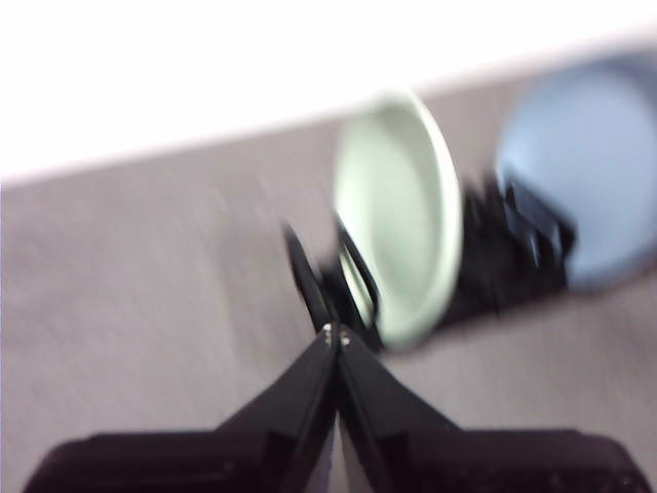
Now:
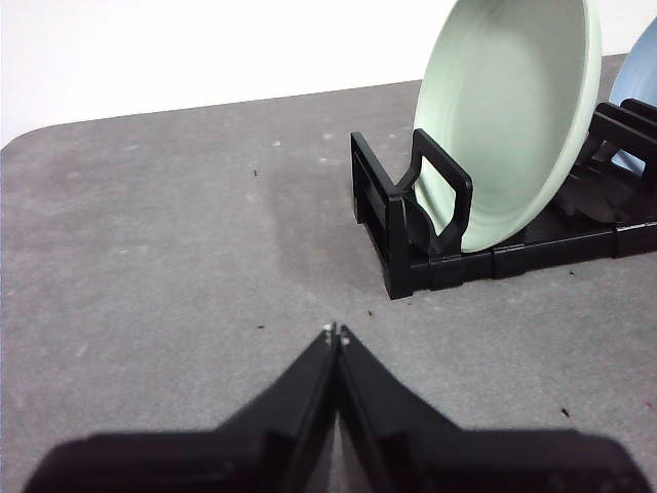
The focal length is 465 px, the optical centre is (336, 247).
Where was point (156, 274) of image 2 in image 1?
[131, 366]
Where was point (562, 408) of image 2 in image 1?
hidden
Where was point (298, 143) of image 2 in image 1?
[240, 202]
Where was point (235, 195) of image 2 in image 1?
[189, 270]
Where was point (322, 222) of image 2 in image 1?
[267, 296]
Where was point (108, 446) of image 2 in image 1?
on the gripper
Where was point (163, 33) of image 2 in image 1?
[100, 98]
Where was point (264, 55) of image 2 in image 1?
[199, 107]
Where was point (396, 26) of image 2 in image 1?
[320, 69]
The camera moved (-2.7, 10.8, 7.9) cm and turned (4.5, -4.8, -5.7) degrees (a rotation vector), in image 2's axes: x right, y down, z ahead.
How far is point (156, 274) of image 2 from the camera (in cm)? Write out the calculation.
Same point in image 1: (131, 366)
Lens distortion: small
With the camera's turn undone = (131, 366) rotated by (-4.5, 4.8, 5.7) degrees = (160, 382)
Shift in y = 382 - 274 = 108 px
Pixels from centre = 382 - 247 = 135 px
Depth = (focal length · move down - pixels from centre · move ahead) / shift = (465 · 10.8 - 135 · 7.9) / 108 = (5022 - 1066.5) / 108 = 3955.5 / 108 = 36.6 cm
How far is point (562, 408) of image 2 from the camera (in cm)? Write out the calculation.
Same point in image 1: hidden, so can't triangulate
Estimated depth ≈ 24.1 cm
